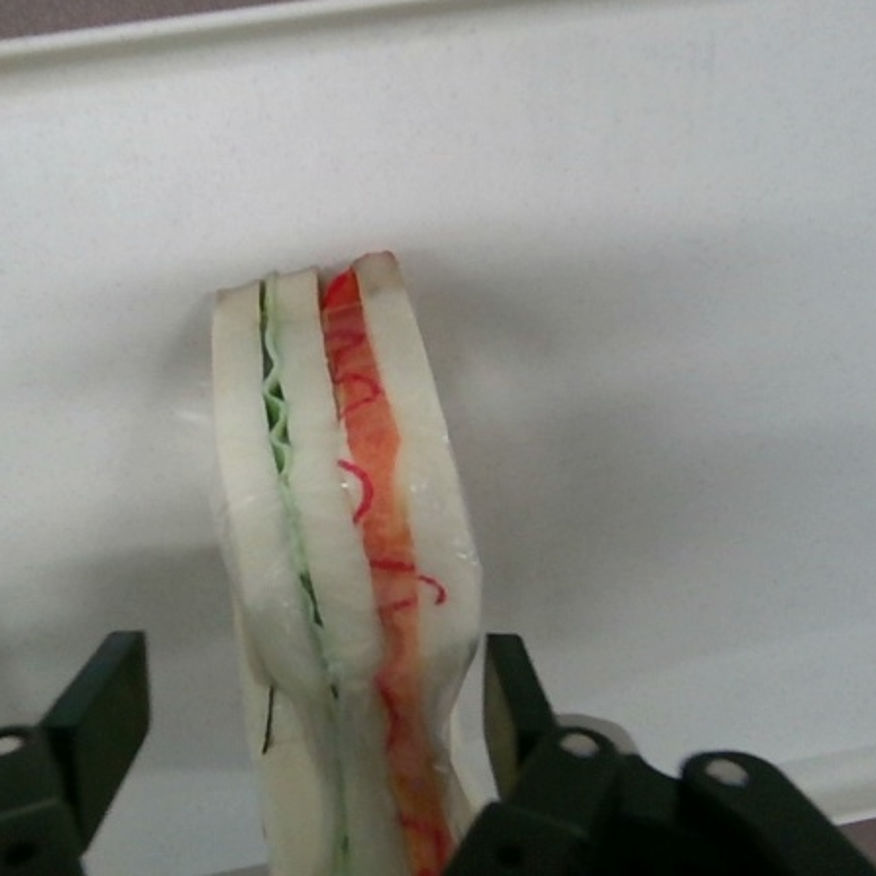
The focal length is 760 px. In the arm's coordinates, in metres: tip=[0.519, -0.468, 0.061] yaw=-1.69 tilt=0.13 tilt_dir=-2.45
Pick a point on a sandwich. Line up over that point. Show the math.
Sandwich: at (342, 580)
Spot straight below the gripper: (320, 658)
Gap right in the image ~ 0.004 m
Gap up in the image ~ 0.027 m
Image right, in the arm's axes = (cos(yaw), sin(yaw)) = (cos(-1.69), sin(-1.69)) = (-0.119, -0.993)
Image up, in the arm's axes = (-sin(yaw), cos(yaw)) = (0.993, -0.119)
Move = gap right * image right + gap up * image up = 0.004 * (-0.119, -0.993) + 0.027 * (0.993, -0.119) = (0.026, -0.007) m
Goal = tip + move = (0.519, -0.468) + (0.026, -0.007) = (0.545, -0.475) m
Length of the move = sqrt(0.026**2 + (-0.007)**2) = 0.027 m
Lined up before the move (within 0.02 m)? 0.027 >= 0.02, so no
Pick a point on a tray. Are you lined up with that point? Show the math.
Tray: at (723, 228)
Spot straight below the gripper: (320, 658)
Gap right in the image ~ 0.112 m
Gap up in the image ~ 0.088 m
Image right, in the arm's axes = (cos(yaw), sin(yaw)) = (cos(-1.69), sin(-1.69)) = (-0.119, -0.993)
Image up, in the arm's axes = (-sin(yaw), cos(yaw)) = (0.993, -0.119)
Move = gap right * image right + gap up * image up = 0.112 * (-0.119, -0.993) + 0.088 * (0.993, -0.119) = (0.074, -0.122) m
Goal = tip + move = (0.519, -0.468) + (0.074, -0.122) = (0.593, -0.590) m
Length of the move = sqrt(0.074**2 + (-0.122)**2) = 0.143 m
Lined up (within 0.02 m)? 0.143 >= 0.02, so no
